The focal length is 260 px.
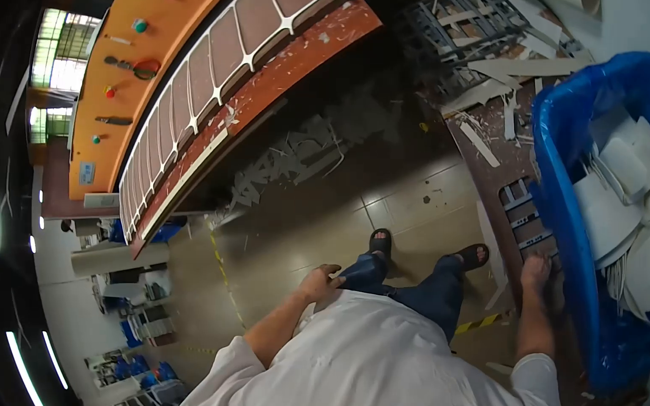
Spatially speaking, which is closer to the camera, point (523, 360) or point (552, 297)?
point (523, 360)

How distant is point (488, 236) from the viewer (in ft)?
3.52

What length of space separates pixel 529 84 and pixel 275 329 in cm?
94.9

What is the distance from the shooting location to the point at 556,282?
1.715 ft

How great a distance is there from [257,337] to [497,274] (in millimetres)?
1158

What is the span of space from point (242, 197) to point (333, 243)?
904 millimetres

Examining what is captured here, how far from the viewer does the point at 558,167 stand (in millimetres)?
292

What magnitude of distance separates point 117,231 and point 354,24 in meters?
2.24

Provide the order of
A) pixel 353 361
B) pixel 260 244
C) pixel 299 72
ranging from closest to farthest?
pixel 353 361
pixel 299 72
pixel 260 244

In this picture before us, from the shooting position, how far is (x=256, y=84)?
1.796 ft

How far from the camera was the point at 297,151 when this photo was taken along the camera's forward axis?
169.3 cm

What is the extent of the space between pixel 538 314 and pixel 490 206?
38.8 cm

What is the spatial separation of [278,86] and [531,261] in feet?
2.39

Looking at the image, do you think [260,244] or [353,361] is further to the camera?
[260,244]

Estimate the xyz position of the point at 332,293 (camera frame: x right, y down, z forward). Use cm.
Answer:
(1.4, 21.7, 59.7)

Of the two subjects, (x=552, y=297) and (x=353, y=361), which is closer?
(x=353, y=361)

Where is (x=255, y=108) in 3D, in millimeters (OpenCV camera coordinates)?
(-160, -211, 544)

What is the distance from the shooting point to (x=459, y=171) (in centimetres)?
115.2

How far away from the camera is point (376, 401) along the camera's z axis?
176 mm

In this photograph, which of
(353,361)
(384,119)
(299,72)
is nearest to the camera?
(353,361)

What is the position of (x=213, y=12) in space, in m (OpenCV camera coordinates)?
(-0.362, -0.580, 0.585)

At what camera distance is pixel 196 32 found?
633 millimetres

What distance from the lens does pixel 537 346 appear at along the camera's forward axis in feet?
0.90
